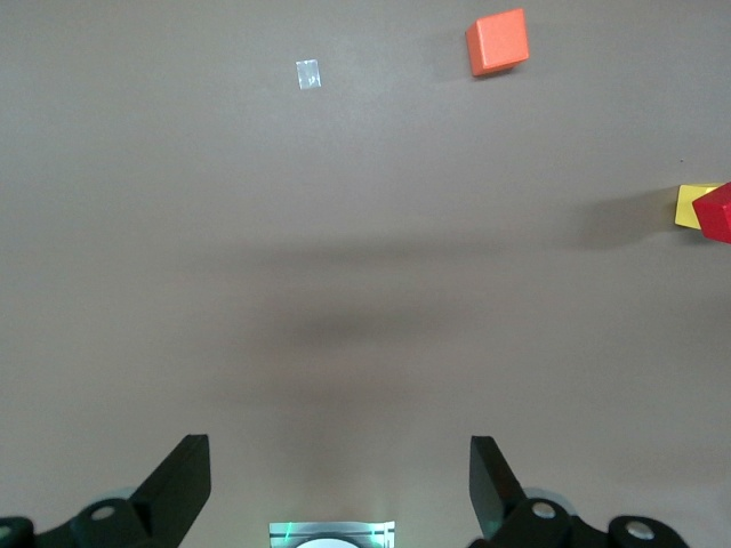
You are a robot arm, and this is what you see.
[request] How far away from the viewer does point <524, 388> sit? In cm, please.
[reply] 62.1 cm
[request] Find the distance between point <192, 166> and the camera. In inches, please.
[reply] 20.9 in
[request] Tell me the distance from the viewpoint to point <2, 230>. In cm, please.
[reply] 54.8 cm
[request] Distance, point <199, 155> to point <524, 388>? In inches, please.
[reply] 20.8 in
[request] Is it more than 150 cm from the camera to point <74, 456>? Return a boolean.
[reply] false
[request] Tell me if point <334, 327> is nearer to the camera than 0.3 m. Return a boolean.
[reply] false
